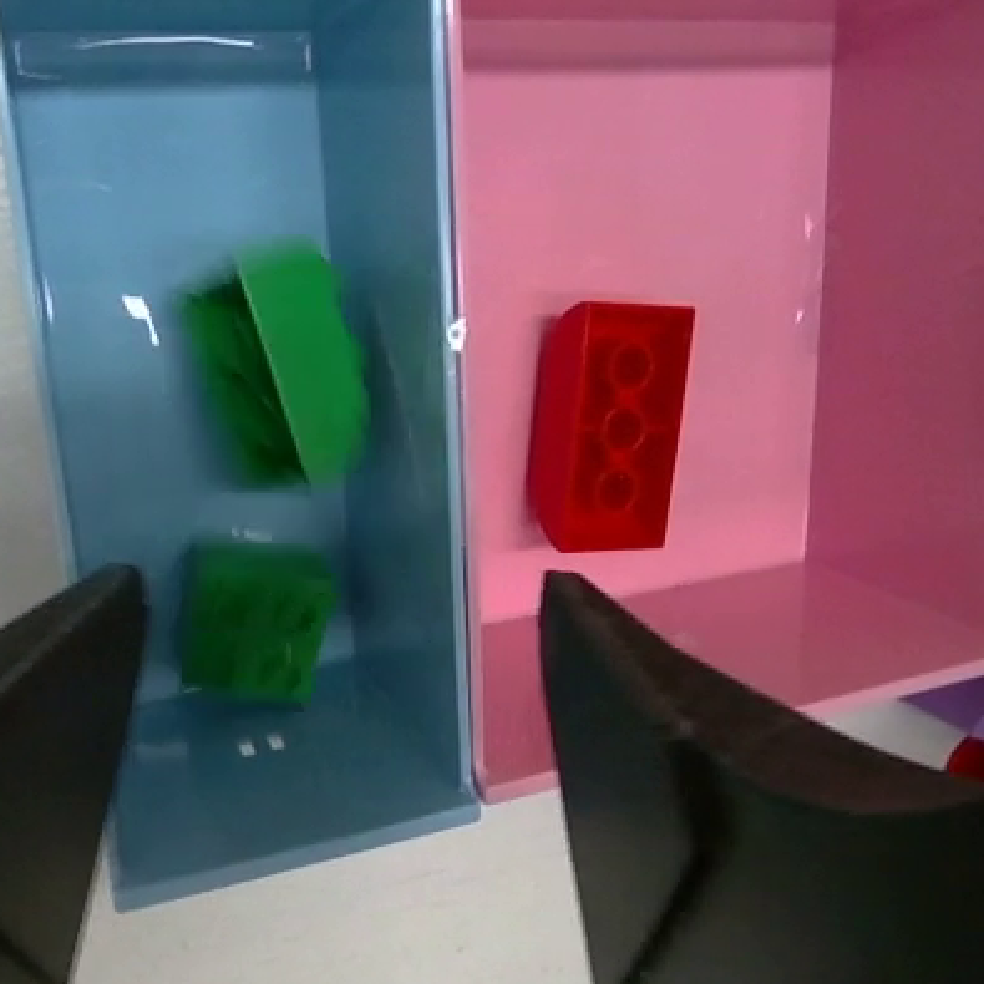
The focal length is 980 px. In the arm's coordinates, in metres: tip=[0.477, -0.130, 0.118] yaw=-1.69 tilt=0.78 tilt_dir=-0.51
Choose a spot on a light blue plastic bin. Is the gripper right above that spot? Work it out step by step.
Light blue plastic bin: pixel (217, 93)
Spot straight below the gripper: (212, 483)
Gap right in the image ~ 0.003 m
Gap up in the image ~ 0.091 m
Image right, in the arm's axes = (cos(yaw), sin(yaw)) = (cos(-1.69), sin(-1.69)) = (-0.119, -0.993)
Image up, in the arm's axes = (-sin(yaw), cos(yaw)) = (0.993, -0.119)
Move = gap right * image right + gap up * image up = 0.003 * (-0.119, -0.993) + 0.091 * (0.993, -0.119) = (0.090, -0.014) m
Target = tip + move = (0.477, -0.130) + (0.090, -0.014) = (0.567, -0.144) m
Distance to move = sqrt(0.090**2 + (-0.014)**2) = 0.091 m
Lined up (within 0.02 m)? 0.091 >= 0.02, so no
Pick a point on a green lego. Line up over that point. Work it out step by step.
Green lego: pixel (260, 599)
Spot straight below the gripper: (212, 483)
Gap right in the image ~ 0.006 m
Gap up in the image ~ -0.024 m
Image right, in the arm's axes = (cos(yaw), sin(yaw)) = (cos(-1.69), sin(-1.69)) = (-0.119, -0.993)
Image up, in the arm's axes = (-sin(yaw), cos(yaw)) = (0.993, -0.119)
Move = gap right * image right + gap up * image up = 0.006 * (-0.119, -0.993) + (-0.024) * (0.993, -0.119) = (-0.025, -0.003) m
Target = tip + move = (0.477, -0.130) + (-0.025, -0.003) = (0.452, -0.133) m
Distance to move = sqrt((-0.025)**2 + (-0.003)**2) = 0.025 m
Lined up before moving (within 0.02 m)? 0.025 >= 0.02, so no
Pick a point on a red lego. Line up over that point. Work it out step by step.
Red lego: pixel (616, 359)
Spot straight below the gripper: (212, 483)
Gap right in the image ~ 0.097 m
Gap up in the image ~ 0.030 m
Image right, in the arm's axes = (cos(yaw), sin(yaw)) = (cos(-1.69), sin(-1.69)) = (-0.119, -0.993)
Image up, in the arm's axes = (-sin(yaw), cos(yaw)) = (0.993, -0.119)
Move = gap right * image right + gap up * image up = 0.097 * (-0.119, -0.993) + 0.030 * (0.993, -0.119) = (0.018, -0.100) m
Target = tip + move = (0.477, -0.130) + (0.018, -0.100) = (0.495, -0.230) m
Distance to move = sqrt(0.018**2 + (-0.100)**2) = 0.102 m
Lined up before moving (within 0.02 m)? 0.102 >= 0.02, so no
